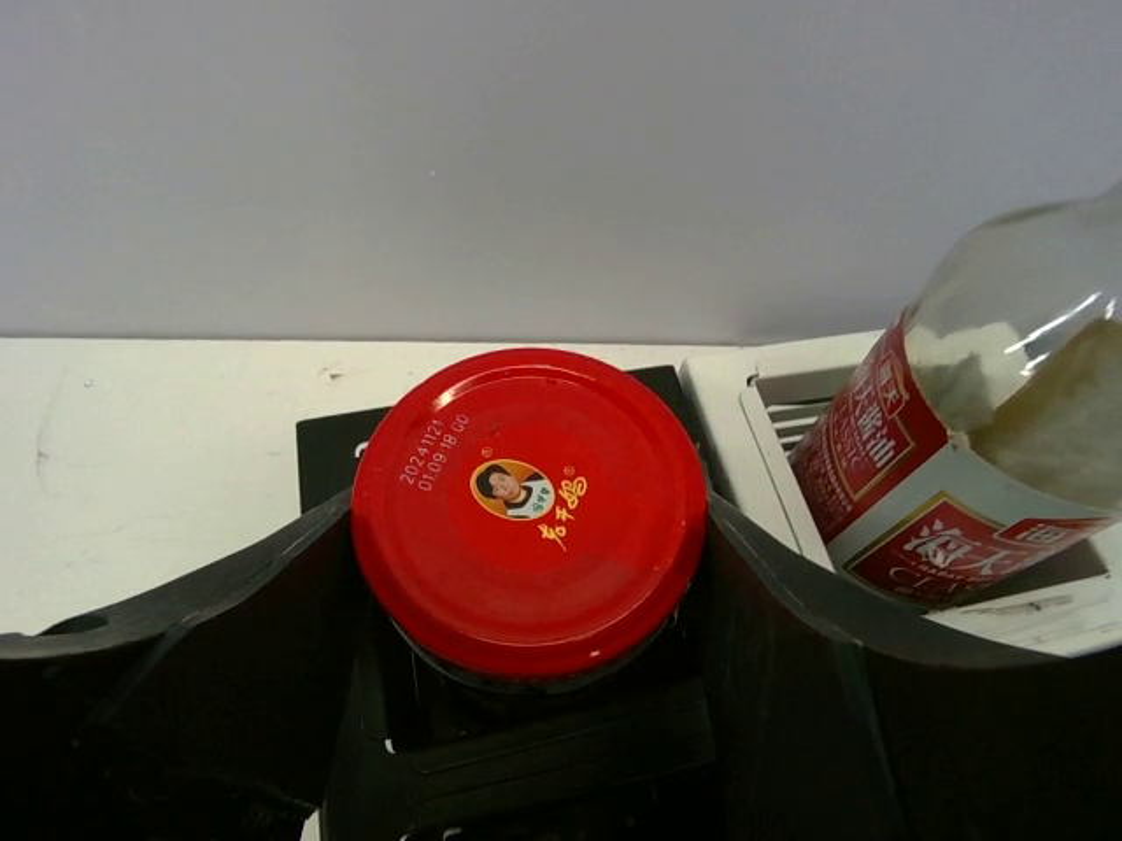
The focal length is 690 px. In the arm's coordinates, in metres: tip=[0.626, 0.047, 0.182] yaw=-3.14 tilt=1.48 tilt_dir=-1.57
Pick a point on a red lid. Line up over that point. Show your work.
Red lid: pixel (532, 486)
Spot straight below the gripper: (532, 507)
Gap right in the image: about 0.000 m
Gap up in the image: about -0.007 m (measured in the arm's xy plane; from this camera angle, the point appears above the landing spot)
Image right, in the arm's axes = (cos(yaw), sin(yaw)) = (cos(-3.14), sin(-3.14)) = (-1.000, -0.002)
Image up, in the arm's axes = (-sin(yaw), cos(yaw)) = (0.002, -1.000)
Move = gap right * image right + gap up * image up = 0.000 * (-1.000, -0.002) + (-0.007) * (0.002, -1.000) = (0.000, 0.007) m
Target = tip + move = (0.626, 0.047) + (0.000, 0.007) = (0.626, 0.054) m
Distance to move = sqrt(0.000^2 + 0.007^2) = 0.007 m
Already lined up (within 0.02 m)? 0.007 < 0.02, so yes
